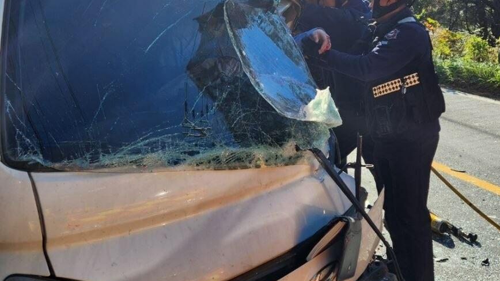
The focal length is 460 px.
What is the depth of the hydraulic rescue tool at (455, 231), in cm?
378.1
